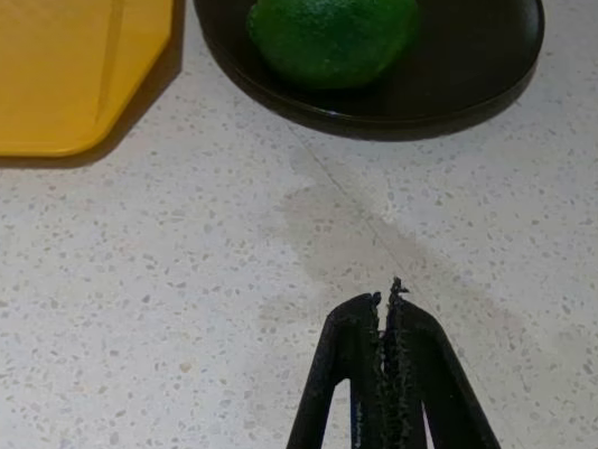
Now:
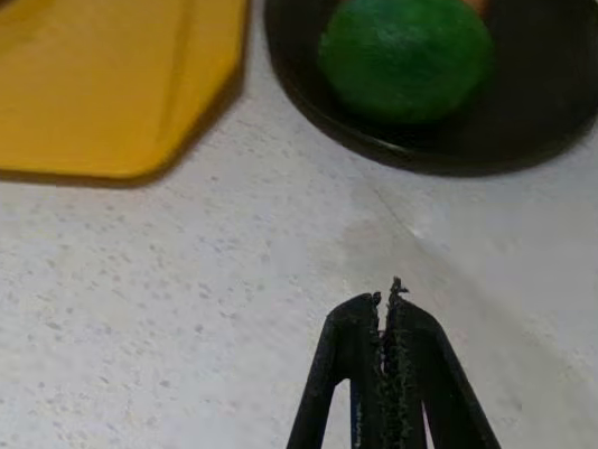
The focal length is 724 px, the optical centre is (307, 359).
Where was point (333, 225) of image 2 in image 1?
[273, 192]
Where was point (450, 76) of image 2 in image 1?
[378, 39]
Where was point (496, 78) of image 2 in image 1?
[427, 43]
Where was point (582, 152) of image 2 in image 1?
[514, 110]
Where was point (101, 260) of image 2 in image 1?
[45, 237]
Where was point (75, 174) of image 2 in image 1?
[14, 155]
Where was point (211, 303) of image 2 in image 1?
[156, 273]
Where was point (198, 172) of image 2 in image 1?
[138, 148]
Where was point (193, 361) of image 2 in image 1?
[141, 329]
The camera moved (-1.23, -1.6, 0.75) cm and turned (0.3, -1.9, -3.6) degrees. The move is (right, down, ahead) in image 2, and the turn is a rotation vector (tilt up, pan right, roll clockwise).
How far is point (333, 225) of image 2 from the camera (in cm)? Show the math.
In image 1: (273, 192)
Lens distortion: small
Corrected for the turn = (273, 192) rotated by (-0.3, 1.9, 3.6) degrees = (307, 195)
Parallax in y = 195 - 225 = -30 px
Pixels from centre = 195 - 359 = -164 px
Depth = (focal length * move down - pixels from centre * move ahead) / parallax = (724 * (-1.6) - (-164) * 0.75) / (-30) = (-1158.4 - (-123)) / (-30) = -1035.4 / (-30) = 34.5 cm
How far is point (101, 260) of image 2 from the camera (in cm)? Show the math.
In image 1: (45, 237)
Lens distortion: small
Corrected for the turn = (45, 237) rotated by (-0.3, 1.9, 3.6) degrees = (80, 227)
Parallax in y = 227 - 260 = -33 px
Pixels from centre = 227 - 359 = -132 px
Depth = (focal length * move down - pixels from centre * move ahead) / parallax = (724 * (-1.6) - (-132) * 0.75) / (-33) = (-1158.4 - (-99)) / (-33) = -1059.4 / (-33) = 32.1 cm
